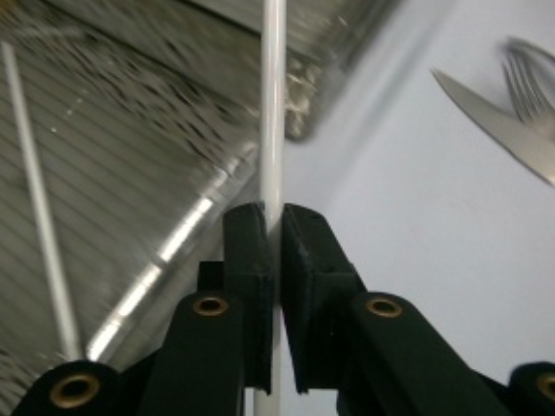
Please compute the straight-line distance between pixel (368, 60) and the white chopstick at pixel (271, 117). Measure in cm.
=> 20.8 cm
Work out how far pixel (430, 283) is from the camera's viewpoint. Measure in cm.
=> 23.5 cm
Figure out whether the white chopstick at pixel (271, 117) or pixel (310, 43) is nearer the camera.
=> The white chopstick at pixel (271, 117)
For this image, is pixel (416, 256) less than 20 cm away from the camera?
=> Nope
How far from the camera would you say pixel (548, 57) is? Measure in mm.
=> 288 mm
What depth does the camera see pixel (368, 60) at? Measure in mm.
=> 283 mm
